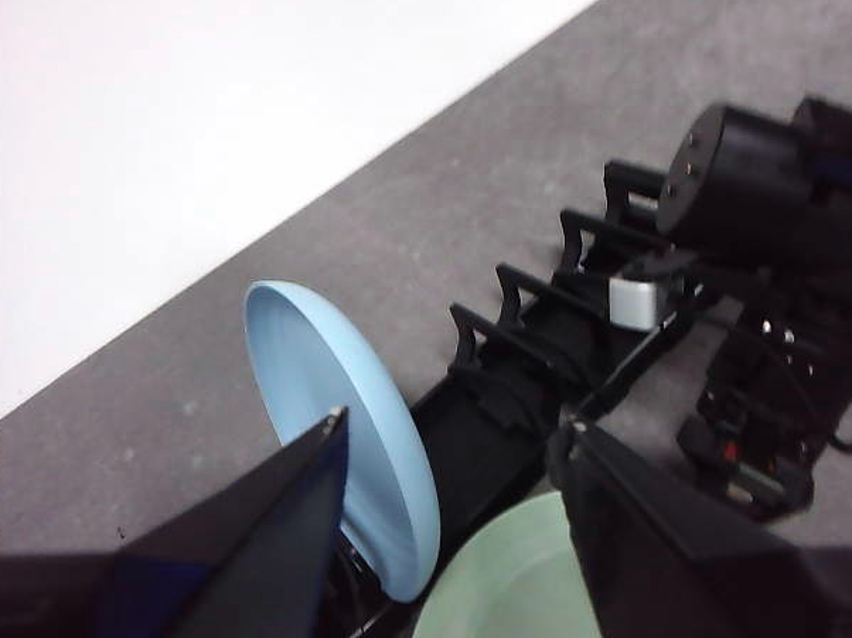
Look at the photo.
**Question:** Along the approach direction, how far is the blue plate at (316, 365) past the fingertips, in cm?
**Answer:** 26.5 centimeters along the approach axis.

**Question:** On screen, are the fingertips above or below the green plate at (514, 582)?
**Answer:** In the photo, the fingertips are above the green plate at (514, 582).

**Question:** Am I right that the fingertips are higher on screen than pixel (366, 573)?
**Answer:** Yes.

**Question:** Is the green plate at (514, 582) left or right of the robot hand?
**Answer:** My answer: right.

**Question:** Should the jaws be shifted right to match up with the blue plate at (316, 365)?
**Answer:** no

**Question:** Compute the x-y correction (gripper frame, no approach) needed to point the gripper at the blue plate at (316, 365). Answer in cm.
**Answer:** You'd move 8.9 centimeters left and 11.2 centimeters down.

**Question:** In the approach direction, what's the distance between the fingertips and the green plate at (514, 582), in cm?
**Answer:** The green plate at (514, 582): 20.3 centimeters.

